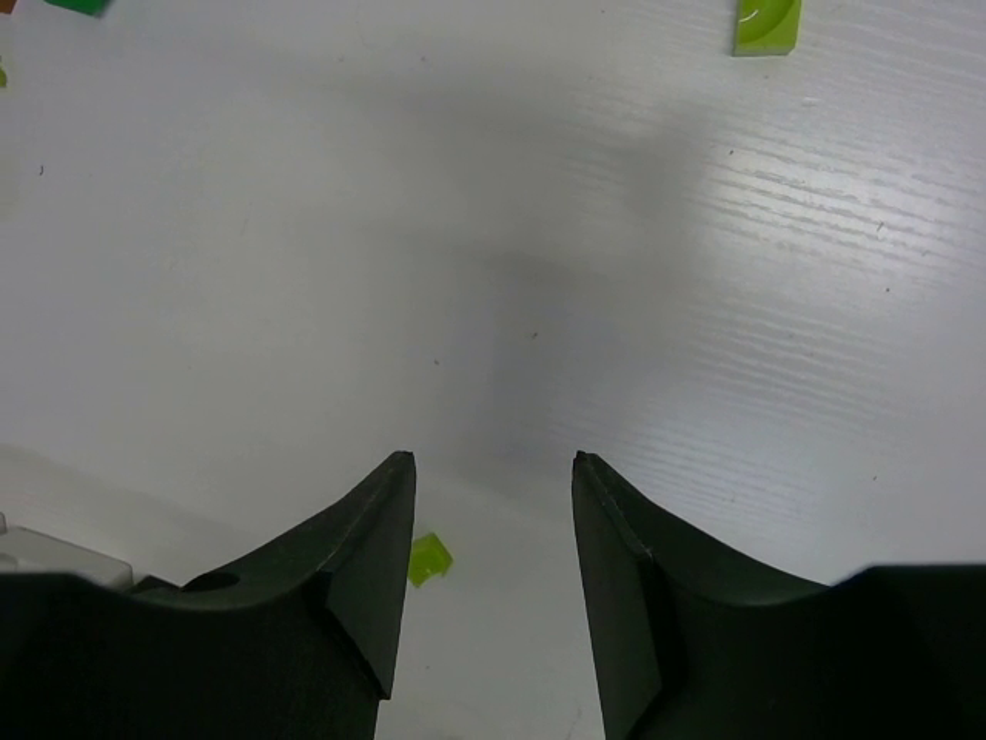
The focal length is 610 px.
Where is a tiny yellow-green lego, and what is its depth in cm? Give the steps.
Position in the image: (768, 23)
Edge pixels: (737, 28), (797, 28)
Size in the image = 797 - 737 = 60 px
Real size: about 1.7 cm
Depth = focal length * real size / size in the image = 610 * 1.7 / 60 = 17.3 cm
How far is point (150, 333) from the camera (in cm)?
26.9
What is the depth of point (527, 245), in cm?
21.7
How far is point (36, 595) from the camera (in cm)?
3.3
